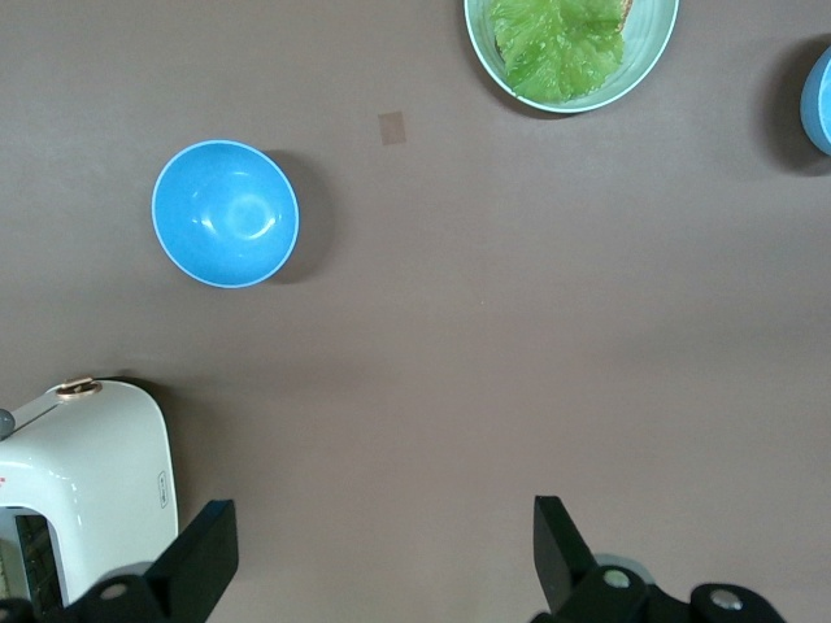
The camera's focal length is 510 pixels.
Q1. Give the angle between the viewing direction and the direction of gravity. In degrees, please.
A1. 13

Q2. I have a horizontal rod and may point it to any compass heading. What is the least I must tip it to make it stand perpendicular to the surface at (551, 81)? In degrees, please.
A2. 80

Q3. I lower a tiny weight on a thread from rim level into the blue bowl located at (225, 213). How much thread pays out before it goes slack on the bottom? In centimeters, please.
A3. 5

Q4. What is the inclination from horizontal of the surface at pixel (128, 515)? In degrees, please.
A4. 87

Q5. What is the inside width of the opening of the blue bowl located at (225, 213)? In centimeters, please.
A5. 12

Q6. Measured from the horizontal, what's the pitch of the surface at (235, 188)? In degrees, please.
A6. 13

